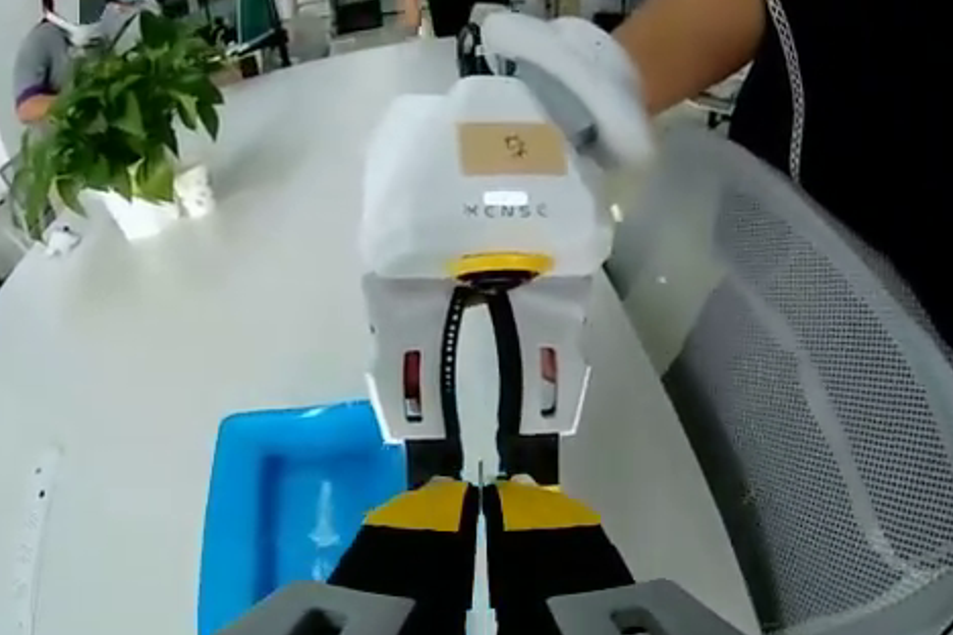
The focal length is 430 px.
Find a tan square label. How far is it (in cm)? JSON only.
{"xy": [514, 149], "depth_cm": 9.7}
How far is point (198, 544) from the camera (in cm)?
21.7
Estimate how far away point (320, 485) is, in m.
0.257
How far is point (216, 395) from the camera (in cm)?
31.6
